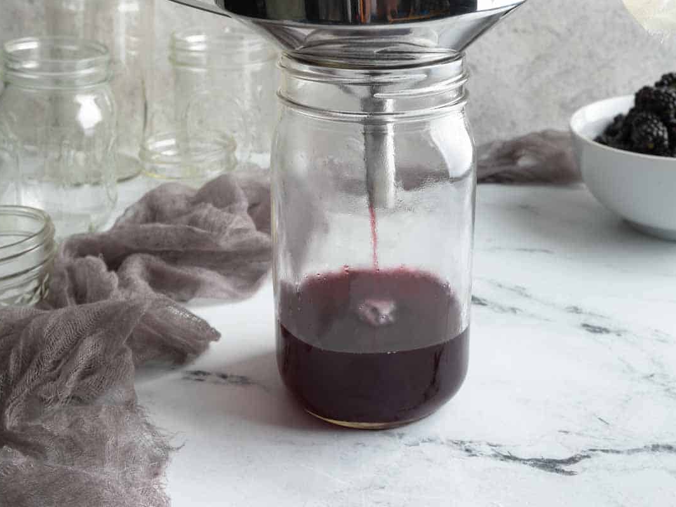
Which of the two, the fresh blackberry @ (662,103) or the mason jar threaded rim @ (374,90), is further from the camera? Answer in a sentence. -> Looking at the fresh blackberry @ (662,103) and the mason jar threaded rim @ (374,90), the one further back is the fresh blackberry.
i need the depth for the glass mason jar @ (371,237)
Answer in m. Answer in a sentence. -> The glass mason jar @ (371,237) lies at roughly 0.74 m from the camera.
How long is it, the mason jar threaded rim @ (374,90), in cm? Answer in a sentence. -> The overall length of the mason jar threaded rim @ (374,90) works out to 8 cm.
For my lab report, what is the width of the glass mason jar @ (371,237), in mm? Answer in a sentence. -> Width-wise, the glass mason jar @ (371,237) comes in at 93 mm.
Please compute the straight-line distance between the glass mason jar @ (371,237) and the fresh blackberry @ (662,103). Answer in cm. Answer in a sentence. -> The Euclidean distance from the glass mason jar @ (371,237) to the fresh blackberry @ (662,103) measures 30 cm.
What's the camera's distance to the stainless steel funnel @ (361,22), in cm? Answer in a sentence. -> The range from the camera to the stainless steel funnel @ (361,22) is 65 cm.
